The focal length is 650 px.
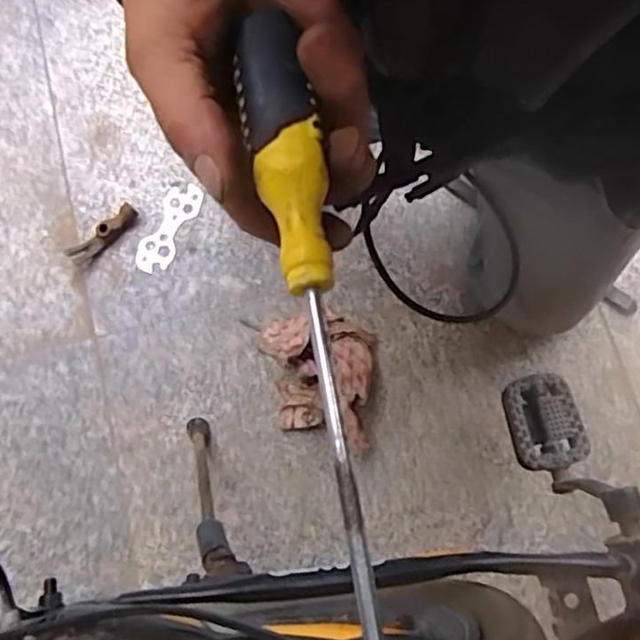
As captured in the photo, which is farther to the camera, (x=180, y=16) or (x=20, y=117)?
(x=20, y=117)

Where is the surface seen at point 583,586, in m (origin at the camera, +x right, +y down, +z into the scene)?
(0.200, 0.202, 0.515)

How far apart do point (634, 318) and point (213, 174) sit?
76.2 centimetres

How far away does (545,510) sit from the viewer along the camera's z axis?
783 millimetres

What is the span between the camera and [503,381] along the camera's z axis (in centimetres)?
80.5

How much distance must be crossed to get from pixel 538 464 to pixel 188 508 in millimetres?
391

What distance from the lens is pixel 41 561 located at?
2.424 feet

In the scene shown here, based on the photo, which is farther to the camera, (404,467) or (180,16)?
(404,467)

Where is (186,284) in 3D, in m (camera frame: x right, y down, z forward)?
(-0.170, -0.047, 0.817)

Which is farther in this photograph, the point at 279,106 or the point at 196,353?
the point at 196,353

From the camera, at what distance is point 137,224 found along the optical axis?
2.722 ft

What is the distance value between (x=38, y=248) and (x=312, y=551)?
0.504 metres

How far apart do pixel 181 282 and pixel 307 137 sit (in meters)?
0.629

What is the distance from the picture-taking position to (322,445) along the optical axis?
0.786 metres

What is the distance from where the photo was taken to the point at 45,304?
807 mm

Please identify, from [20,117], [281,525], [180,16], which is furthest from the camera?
[20,117]

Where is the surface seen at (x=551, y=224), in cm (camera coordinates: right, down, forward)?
(21.1, -8.9, 59.7)

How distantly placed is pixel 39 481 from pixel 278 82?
680 millimetres

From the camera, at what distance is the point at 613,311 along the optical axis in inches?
32.66

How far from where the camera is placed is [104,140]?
857 millimetres

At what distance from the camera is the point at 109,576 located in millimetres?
744

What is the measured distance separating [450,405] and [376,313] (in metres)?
0.142

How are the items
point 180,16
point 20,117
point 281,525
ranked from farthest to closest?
point 20,117
point 281,525
point 180,16
